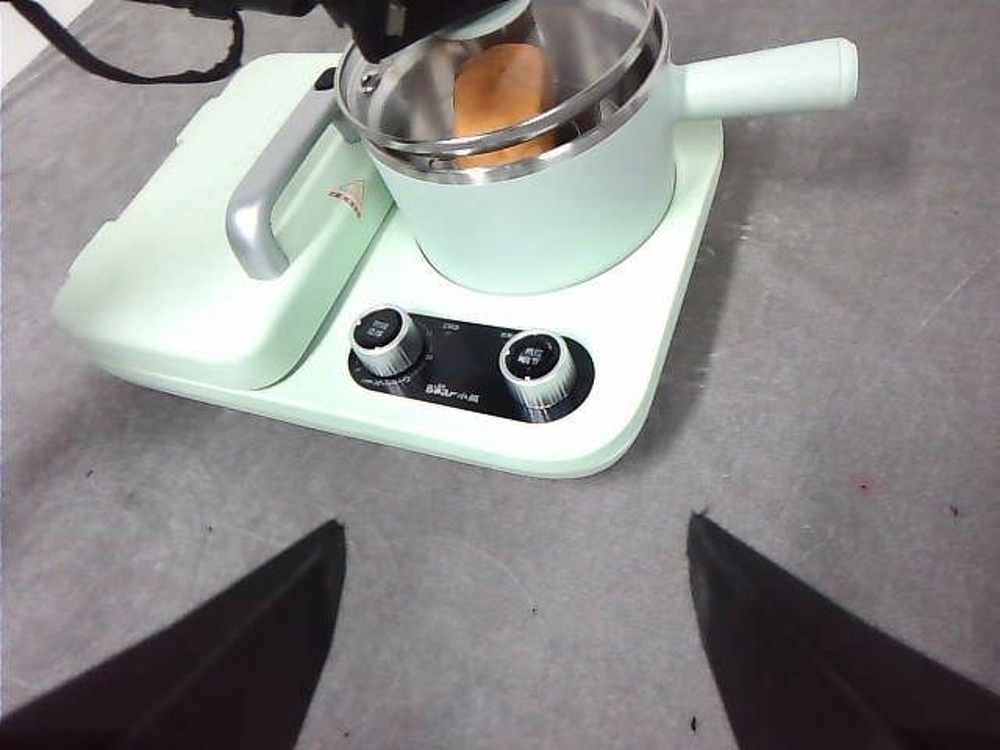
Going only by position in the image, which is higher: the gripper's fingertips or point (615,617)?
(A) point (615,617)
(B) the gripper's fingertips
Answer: B
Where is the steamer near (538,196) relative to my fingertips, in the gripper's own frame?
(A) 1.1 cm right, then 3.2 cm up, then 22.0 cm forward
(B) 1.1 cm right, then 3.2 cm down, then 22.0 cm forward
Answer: A
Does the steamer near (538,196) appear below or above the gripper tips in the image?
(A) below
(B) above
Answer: B
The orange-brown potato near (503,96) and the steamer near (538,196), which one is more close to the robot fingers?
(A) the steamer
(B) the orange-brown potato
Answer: A
